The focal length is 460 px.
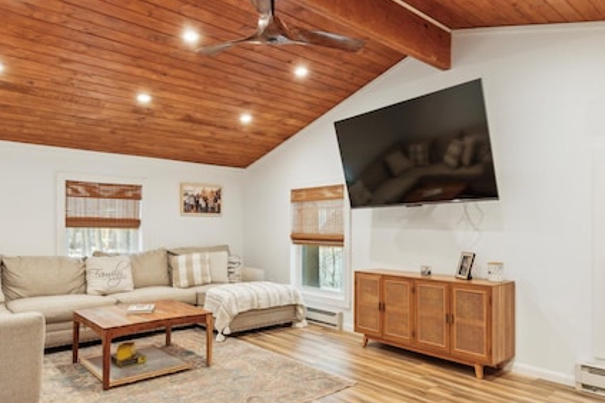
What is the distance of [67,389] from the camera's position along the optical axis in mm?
3396

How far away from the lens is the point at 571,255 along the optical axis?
11.6 ft

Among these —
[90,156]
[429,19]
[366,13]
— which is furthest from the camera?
[90,156]

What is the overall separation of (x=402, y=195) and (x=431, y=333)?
4.28ft

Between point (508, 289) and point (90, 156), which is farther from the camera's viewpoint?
point (90, 156)

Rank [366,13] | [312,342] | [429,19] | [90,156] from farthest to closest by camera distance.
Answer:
[90,156] > [312,342] > [429,19] > [366,13]

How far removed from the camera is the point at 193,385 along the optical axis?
3475 millimetres

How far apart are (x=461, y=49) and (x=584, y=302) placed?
248cm

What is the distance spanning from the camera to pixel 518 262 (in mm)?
3865

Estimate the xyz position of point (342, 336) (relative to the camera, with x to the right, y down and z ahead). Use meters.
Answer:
(0.45, 1.52, 5.07)

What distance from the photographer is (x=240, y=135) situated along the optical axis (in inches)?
234

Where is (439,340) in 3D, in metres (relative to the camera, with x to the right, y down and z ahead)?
(1.20, 1.22, 3.91)

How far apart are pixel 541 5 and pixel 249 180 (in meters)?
4.66

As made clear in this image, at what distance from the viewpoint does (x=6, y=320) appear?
281 cm

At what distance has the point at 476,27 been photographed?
4.19m

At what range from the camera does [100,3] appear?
325 cm

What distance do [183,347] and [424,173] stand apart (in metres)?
2.89

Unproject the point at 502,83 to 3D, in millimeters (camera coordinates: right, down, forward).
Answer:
(1770, -1037, 4049)

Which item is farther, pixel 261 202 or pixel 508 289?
pixel 261 202

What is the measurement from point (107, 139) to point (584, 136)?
490 centimetres

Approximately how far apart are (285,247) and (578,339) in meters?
3.73

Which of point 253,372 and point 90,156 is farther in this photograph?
point 90,156

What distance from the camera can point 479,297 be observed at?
12.0 ft
